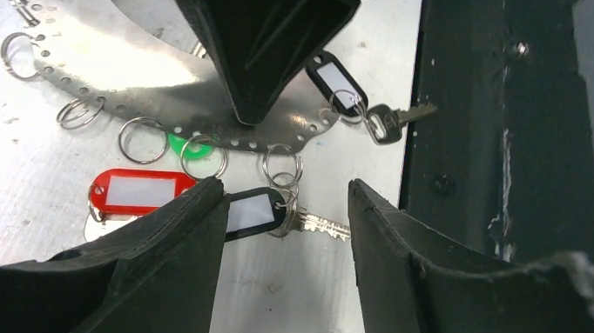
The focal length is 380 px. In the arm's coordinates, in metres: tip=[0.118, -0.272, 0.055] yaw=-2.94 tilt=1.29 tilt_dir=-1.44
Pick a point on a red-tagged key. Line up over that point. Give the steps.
Red-tagged key: at (129, 191)
Going straight down, the gripper lands at: (266, 208)
Gap right in the image ≈ -0.066 m
Gap up in the image ≈ 0.004 m
Image right, in the arm's axes = (cos(yaw), sin(yaw)) = (cos(-2.94), sin(-2.94)) = (-0.980, -0.200)
Image up, in the arm's axes = (-sin(yaw), cos(yaw)) = (0.200, -0.980)
Move = gap right · image right + gap up · image up = -0.066 · (-0.980, -0.200) + 0.004 · (0.200, -0.980) = (0.065, 0.009) m
Target = tip + move = (0.118, -0.272) + (0.065, 0.009) = (0.183, -0.263) m
Distance to move = √(0.065² + 0.009²) = 0.066 m
Already lined up (within 0.02 m)? 0.066 ≥ 0.02, so no
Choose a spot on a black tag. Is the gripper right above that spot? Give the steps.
Black tag: at (257, 216)
Going straight down, the gripper lands at: (266, 208)
Gap right in the image ≈ -0.005 m
Gap up in the image ≈ -0.004 m
Image right, in the arm's axes = (cos(yaw), sin(yaw)) = (cos(-2.94), sin(-2.94)) = (-0.980, -0.200)
Image up, in the arm's axes = (-sin(yaw), cos(yaw)) = (0.200, -0.980)
Move = gap right · image right + gap up · image up = -0.005 · (-0.980, -0.200) + (-0.004) · (0.200, -0.980) = (0.004, 0.005) m
Target = tip + move = (0.118, -0.272) + (0.004, 0.005) = (0.122, -0.267) m
Distance to move = √(0.004² + 0.005²) = 0.006 m
Lined up (within 0.02 m)? 0.006 < 0.02, so yes
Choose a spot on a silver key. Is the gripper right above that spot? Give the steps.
Silver key: at (388, 120)
Going straight down, the gripper lands at: (266, 208)
Gap right in the image ≈ 0.071 m
Gap up in the image ≈ 0.058 m
Image right, in the arm's axes = (cos(yaw), sin(yaw)) = (cos(-2.94), sin(-2.94)) = (-0.980, -0.200)
Image up, in the arm's axes = (-sin(yaw), cos(yaw)) = (0.200, -0.980)
Move = gap right · image right + gap up · image up = 0.071 · (-0.980, -0.200) + 0.058 · (0.200, -0.980) = (-0.058, -0.071) m
Target = tip + move = (0.118, -0.272) + (-0.058, -0.071) = (0.060, -0.343) m
Distance to move = √((-0.058)² + (-0.071)²) = 0.092 m
Lined up (within 0.02 m)? 0.092 ≥ 0.02, so no
